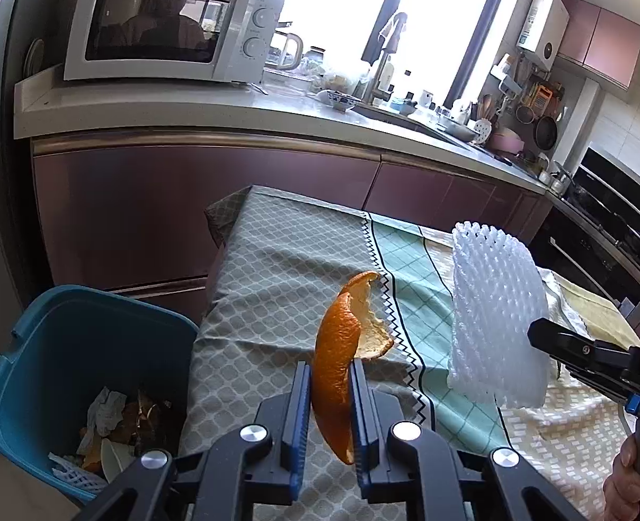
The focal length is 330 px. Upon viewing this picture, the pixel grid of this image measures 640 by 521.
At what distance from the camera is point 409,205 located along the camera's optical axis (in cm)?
91.6

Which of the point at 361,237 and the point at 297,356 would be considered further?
the point at 361,237

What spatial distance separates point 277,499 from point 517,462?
0.060 metres

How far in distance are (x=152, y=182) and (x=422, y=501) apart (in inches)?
22.39

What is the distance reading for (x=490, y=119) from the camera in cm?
168.1

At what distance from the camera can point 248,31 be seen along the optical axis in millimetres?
578

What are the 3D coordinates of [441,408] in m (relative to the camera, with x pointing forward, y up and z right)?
(0.221, -0.113, 0.094)

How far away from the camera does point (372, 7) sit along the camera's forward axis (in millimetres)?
1099

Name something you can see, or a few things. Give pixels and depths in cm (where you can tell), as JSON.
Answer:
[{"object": "white microwave", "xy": [170, 24]}, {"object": "blue trash bin", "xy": [59, 369], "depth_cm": 25.9}, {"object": "table", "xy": [302, 284], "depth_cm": 29.9}]

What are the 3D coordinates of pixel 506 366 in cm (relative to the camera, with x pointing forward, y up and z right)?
(14.6, -5.5, 9.9)

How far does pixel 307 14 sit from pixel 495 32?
123.7cm

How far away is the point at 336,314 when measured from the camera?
131 millimetres

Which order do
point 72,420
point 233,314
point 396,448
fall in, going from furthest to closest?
point 72,420
point 233,314
point 396,448

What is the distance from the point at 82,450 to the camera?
0.886 ft

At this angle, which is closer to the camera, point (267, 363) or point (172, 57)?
point (267, 363)

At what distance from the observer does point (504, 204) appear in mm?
1311

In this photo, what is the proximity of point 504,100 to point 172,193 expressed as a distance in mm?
2000

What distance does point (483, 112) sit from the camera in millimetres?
1628
